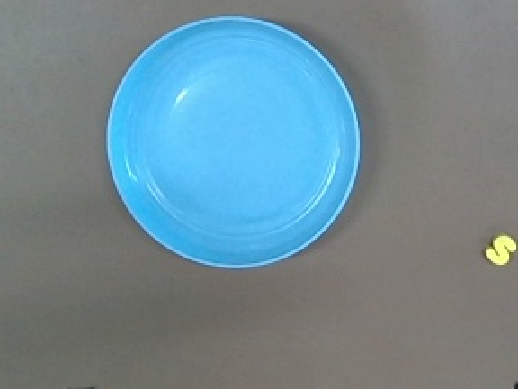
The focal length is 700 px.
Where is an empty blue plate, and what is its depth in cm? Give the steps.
Position in the image: (234, 143)
Edge pixels: (143, 52), (324, 233)
Span in pixels = √((324 - 143)² + (233 - 52)²) = 256 px
True span ≈ 19.9 cm
Depth = focal length × true span / span in pixels = 700 × 19.9 / 256 = 54.4 cm
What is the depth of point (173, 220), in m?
0.57
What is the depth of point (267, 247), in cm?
56.1
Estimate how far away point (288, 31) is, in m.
0.53
